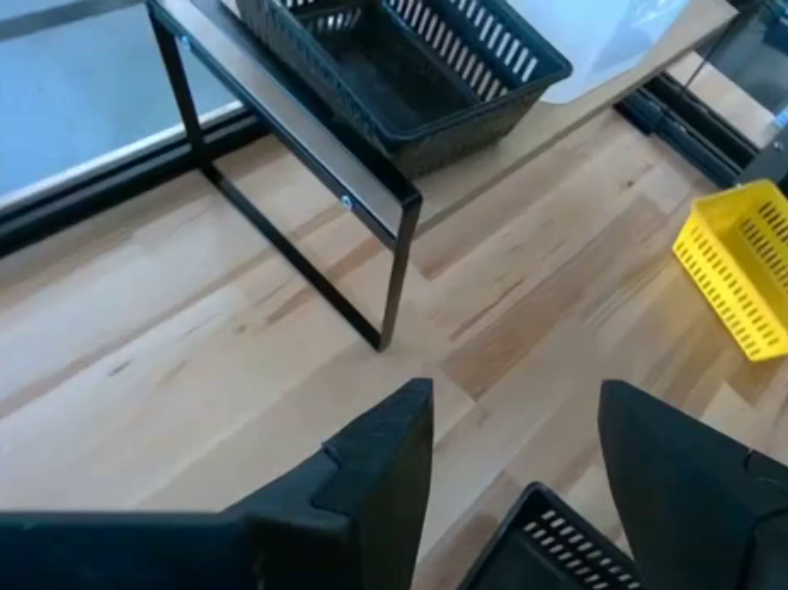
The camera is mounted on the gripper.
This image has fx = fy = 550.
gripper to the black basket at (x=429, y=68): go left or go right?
Left
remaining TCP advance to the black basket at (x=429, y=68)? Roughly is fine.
25 cm
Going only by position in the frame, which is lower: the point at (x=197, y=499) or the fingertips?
The point at (x=197, y=499)
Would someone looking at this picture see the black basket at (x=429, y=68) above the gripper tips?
Yes
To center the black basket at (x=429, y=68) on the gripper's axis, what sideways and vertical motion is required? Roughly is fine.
4 cm left and 8 cm up
